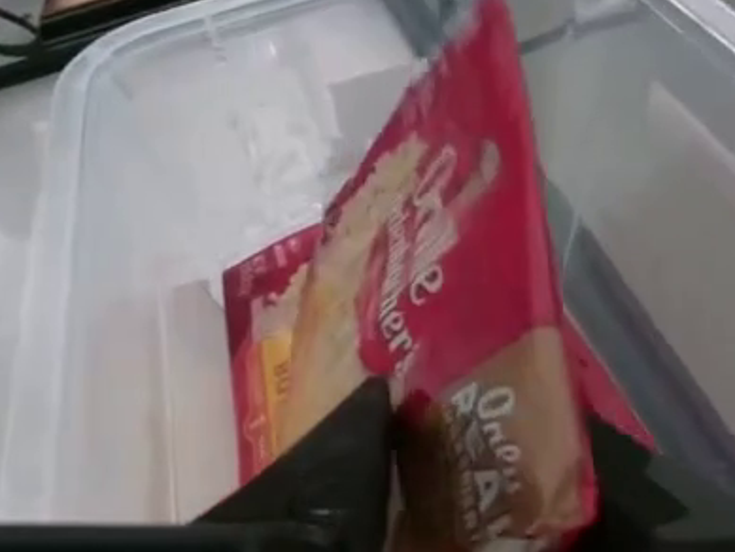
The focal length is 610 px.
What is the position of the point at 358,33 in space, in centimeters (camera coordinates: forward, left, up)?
(21.1, 0.3, 8.3)

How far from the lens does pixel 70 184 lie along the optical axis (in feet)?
0.525

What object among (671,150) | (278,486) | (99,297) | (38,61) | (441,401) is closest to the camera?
(278,486)

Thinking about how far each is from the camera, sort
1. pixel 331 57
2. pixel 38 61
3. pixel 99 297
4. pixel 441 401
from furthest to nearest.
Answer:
pixel 38 61
pixel 331 57
pixel 99 297
pixel 441 401

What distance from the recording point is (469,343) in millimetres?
82

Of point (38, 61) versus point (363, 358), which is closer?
point (363, 358)

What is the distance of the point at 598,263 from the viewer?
0.246 m

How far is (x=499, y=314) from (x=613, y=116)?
0.485 feet

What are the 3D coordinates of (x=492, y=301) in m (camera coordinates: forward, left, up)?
(0.081, -0.017, -0.003)

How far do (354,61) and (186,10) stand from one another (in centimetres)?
5.8

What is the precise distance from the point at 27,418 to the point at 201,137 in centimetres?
12.7

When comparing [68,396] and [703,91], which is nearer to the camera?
[68,396]

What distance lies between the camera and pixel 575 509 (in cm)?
6.5

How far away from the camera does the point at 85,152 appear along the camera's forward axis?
0.172 meters

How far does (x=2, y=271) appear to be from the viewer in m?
0.371

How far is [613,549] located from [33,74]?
56.9 cm

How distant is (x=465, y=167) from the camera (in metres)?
0.095

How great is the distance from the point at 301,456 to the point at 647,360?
19.8 centimetres

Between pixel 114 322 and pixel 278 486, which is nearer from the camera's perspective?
pixel 278 486

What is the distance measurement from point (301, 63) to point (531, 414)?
0.565 ft

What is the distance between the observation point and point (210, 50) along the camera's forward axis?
0.659ft

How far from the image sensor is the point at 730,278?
171 millimetres

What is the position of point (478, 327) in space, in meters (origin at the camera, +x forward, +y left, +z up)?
(0.082, -0.015, -0.007)
